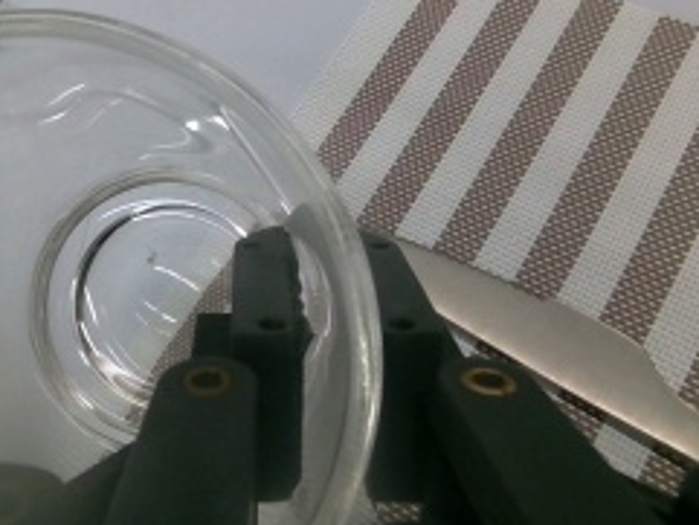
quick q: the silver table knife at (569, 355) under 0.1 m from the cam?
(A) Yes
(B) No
B
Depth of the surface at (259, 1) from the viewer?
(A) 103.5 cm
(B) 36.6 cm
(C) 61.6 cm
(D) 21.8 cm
D
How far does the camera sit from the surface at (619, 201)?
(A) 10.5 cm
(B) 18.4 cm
B
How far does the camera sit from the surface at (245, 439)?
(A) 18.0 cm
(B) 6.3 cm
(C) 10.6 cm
B
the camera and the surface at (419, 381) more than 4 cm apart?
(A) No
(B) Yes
B
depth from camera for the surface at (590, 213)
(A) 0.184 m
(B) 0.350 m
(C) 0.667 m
A
